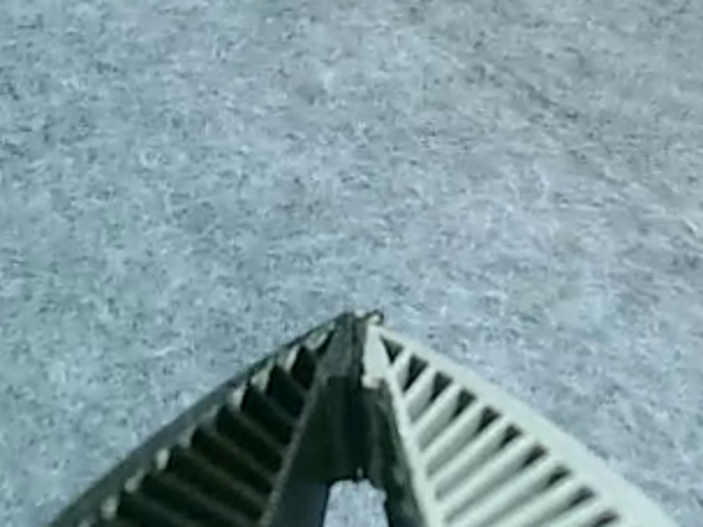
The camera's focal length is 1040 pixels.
The spot at pixel (x=375, y=419) has a depth from the camera of 4.6 in.
From the viewpoint of this photo, the spot at pixel (x=109, y=84) is 8.7 in away.
In this image, the depth of the spot at pixel (x=70, y=21) is roughly 9.0 in.
A straight line from the spot at pixel (x=301, y=162) to the spot at pixel (x=26, y=287) would be 2.3 in long.
The spot at pixel (x=655, y=477) has a depth from the camera of 7.5 in.
The estimated depth of the spot at pixel (x=26, y=287) from the camera is 7.8 in.
The spot at pixel (x=109, y=84) and the spot at pixel (x=655, y=477) sit about 5.3 in from each other.
From the look of it, the spot at pixel (x=301, y=162) is 8.5 in from the camera.
